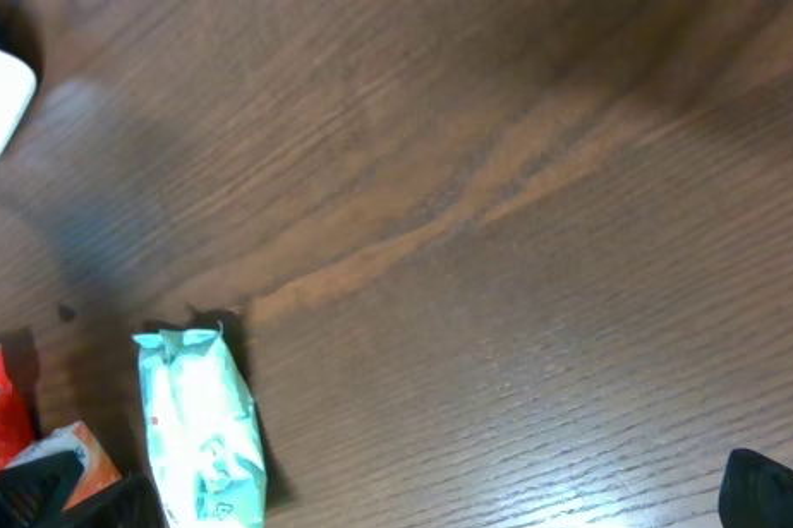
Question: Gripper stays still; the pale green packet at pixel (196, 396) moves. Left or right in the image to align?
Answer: right

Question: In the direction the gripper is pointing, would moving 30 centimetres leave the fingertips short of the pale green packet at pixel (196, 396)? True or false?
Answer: false

